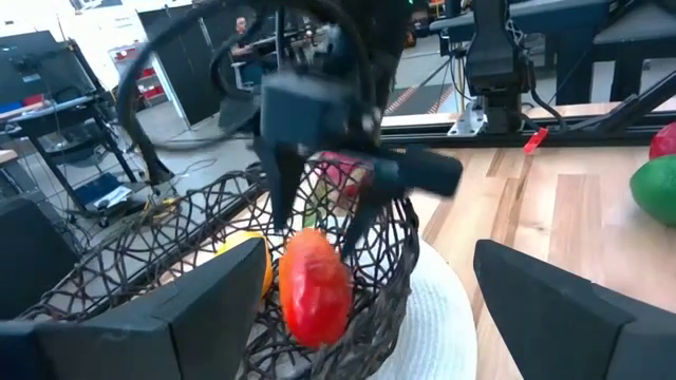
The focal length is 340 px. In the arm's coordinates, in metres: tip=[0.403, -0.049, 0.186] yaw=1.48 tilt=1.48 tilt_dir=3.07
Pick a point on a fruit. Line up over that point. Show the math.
Fruit: pixel (315, 286)
Going straight down, the gripper lands: below the image
Error right in the image ≈ -0.050 m
Error up in the image ≈ 0.119 m
Image right, in the arm's axes = (cos(yaw), sin(yaw)) = (cos(1.48), sin(1.48)) = (0.091, 0.996)
Image up, in the arm's axes = (-sin(yaw), cos(yaw)) = (-0.996, 0.091)
Move = error right · image right + error up · image up = -0.050 · (0.091, 0.996) + 0.119 · (-0.996, 0.091) = (-0.123, -0.039) m
Goal = tip + move = (0.403, -0.049) + (-0.123, -0.039) = (0.280, -0.088) m
Length of the move = √((-0.123)² + (-0.039)²) = 0.129 m
Lined up before moving (within 0.02 m)? 0.129 ≥ 0.02, so no
